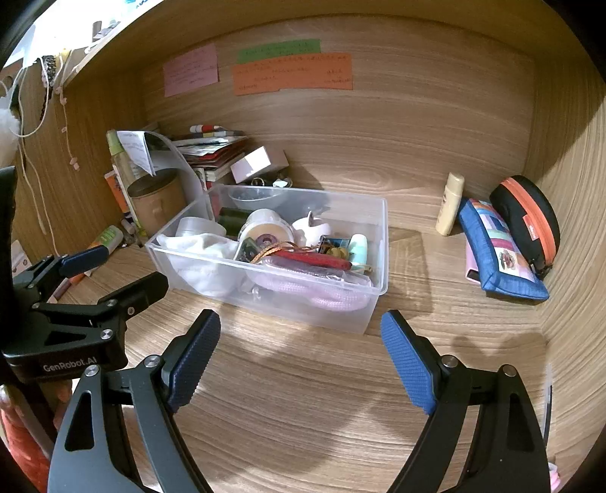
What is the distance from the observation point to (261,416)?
16.0 cm

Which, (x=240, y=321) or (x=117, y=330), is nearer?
(x=117, y=330)

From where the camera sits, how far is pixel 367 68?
0.258m

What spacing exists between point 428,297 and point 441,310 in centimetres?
2.3

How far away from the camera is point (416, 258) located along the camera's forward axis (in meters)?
0.300

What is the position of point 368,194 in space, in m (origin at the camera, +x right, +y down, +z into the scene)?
(0.121, -0.101, 0.390)

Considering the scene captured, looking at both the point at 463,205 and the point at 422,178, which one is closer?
the point at 463,205

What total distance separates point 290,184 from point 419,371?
1.140ft

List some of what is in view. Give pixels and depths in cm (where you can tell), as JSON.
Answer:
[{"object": "translucent plastic bin", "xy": [373, 303], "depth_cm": 18.5}, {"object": "blue fabric zip pouch", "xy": [500, 250], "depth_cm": 20.5}, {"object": "clear round bowl", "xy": [255, 197]}]

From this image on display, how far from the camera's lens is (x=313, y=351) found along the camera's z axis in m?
0.210

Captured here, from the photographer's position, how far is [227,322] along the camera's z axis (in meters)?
0.240

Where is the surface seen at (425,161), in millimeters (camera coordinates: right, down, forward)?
(204, -147, 320)

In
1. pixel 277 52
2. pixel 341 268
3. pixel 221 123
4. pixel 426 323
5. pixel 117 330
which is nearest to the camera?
pixel 117 330

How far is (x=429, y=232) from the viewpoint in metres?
0.345

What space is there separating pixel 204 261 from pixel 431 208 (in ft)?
1.208

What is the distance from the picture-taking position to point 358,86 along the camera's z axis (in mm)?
282

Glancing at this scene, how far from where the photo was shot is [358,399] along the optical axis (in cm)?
16.7

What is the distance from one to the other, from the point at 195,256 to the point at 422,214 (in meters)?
0.367
